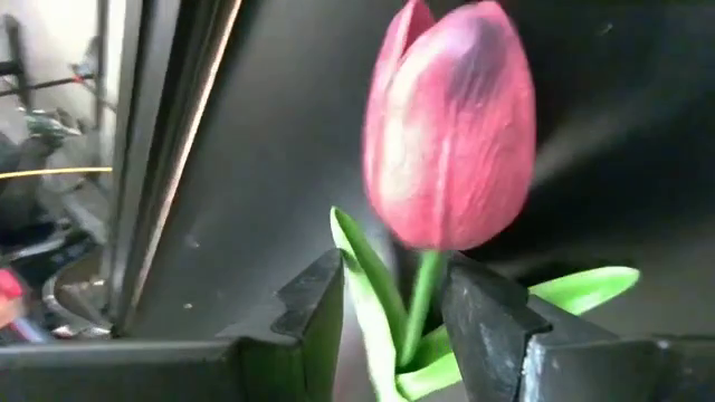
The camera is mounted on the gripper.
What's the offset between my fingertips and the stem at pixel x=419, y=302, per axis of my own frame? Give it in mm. right: 6 millimeters; down: 9 millimeters; back: 7 millimeters
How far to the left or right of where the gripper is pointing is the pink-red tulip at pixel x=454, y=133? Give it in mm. right: 5 millimeters
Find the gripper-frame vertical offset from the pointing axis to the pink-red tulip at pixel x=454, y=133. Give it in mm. up: 44 millimeters
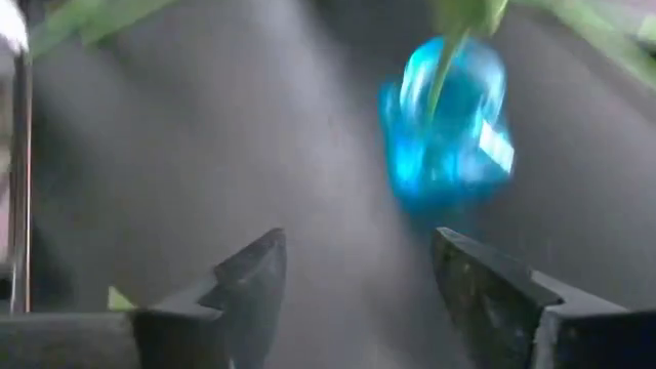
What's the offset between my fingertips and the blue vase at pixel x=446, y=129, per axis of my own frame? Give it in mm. right: 44 millimeters; up: 24 millimeters; forward: 65 millimeters
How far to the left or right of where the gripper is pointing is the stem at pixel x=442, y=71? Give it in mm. right: 40 millimeters
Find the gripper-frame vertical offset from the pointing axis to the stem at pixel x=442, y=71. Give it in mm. up: 51 millimeters
